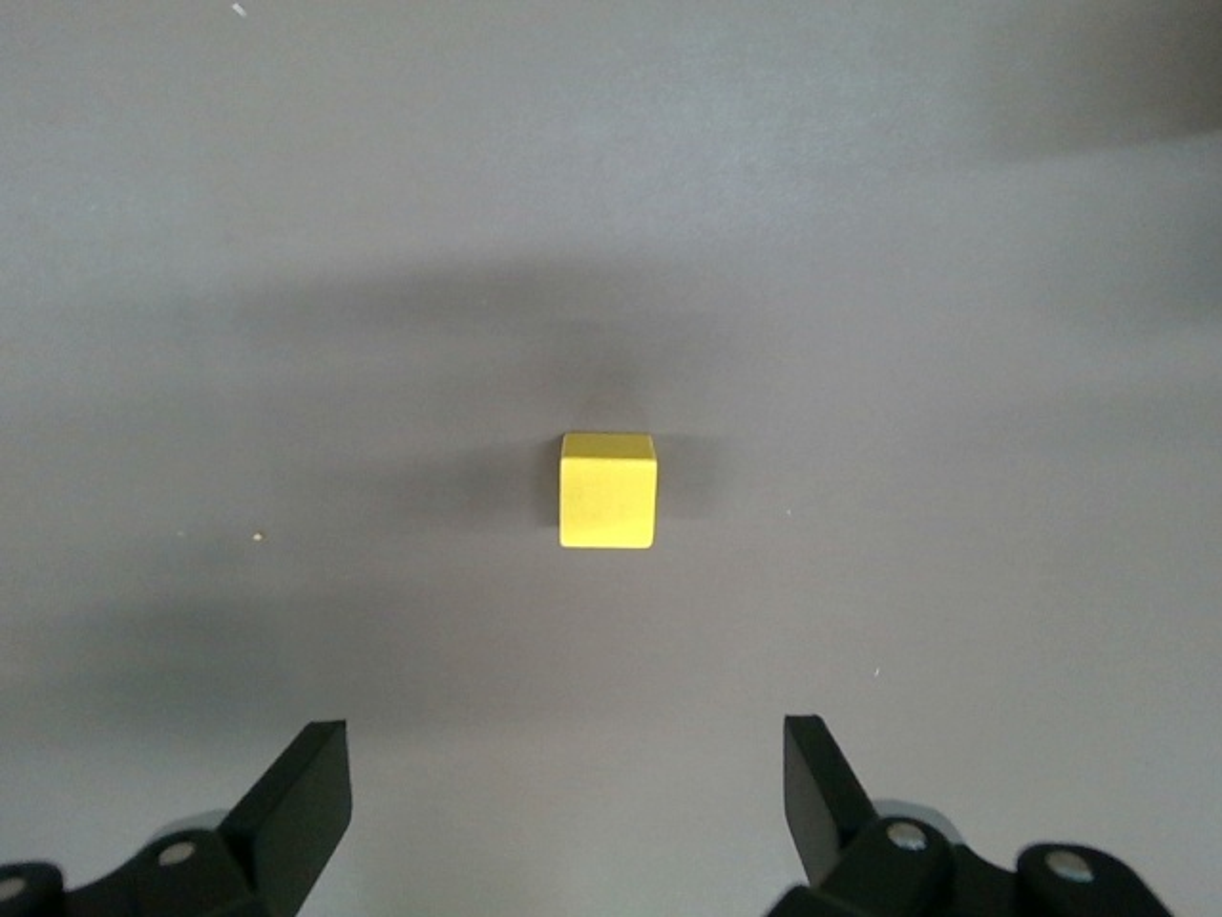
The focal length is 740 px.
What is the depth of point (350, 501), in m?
0.43
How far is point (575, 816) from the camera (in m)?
0.51
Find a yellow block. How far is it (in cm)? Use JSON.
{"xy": [608, 469], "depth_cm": 38.0}
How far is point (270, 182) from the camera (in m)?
0.38
